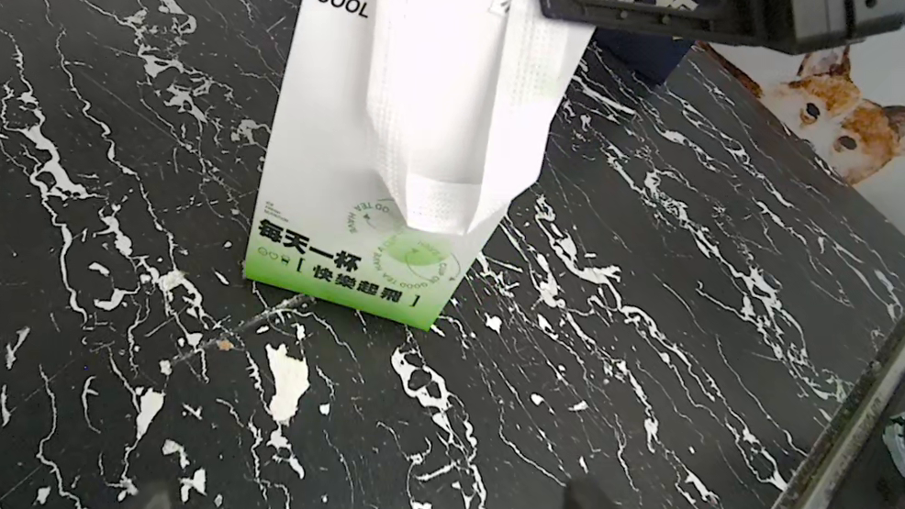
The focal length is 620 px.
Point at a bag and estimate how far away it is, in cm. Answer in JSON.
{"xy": [426, 74], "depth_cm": 26.5}
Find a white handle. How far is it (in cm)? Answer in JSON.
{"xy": [463, 25], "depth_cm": 25.5}
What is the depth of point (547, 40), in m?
0.260
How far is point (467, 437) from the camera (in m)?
0.359
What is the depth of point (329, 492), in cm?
31.8
